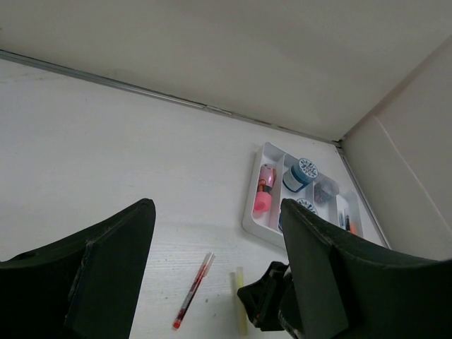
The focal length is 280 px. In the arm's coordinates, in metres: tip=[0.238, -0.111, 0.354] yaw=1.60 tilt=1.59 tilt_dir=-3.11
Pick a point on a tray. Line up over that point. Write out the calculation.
Tray: pixel (261, 225)
Going straight down, the gripper lands at: (118, 326)
Error right in the image ≈ 0.231 m
Error up in the image ≈ 0.197 m
Image right, in the arm's axes = (cos(yaw), sin(yaw)) = (cos(1.60), sin(1.60)) = (-0.029, 1.000)
Image up, in the arm's axes = (-sin(yaw), cos(yaw)) = (-1.000, -0.029)
Move = error right × image right + error up × image up = 0.231 × (-0.029, 1.000) + 0.197 × (-1.000, -0.029) = (-0.204, 0.225) m
Target = tip + move = (0.238, -0.111) + (-0.204, 0.225) = (0.034, 0.114) m
Distance to move = √((-0.204)² + 0.225²) = 0.304 m
Lined up before the move (within 0.02 m)? 0.304 ≥ 0.02, so no
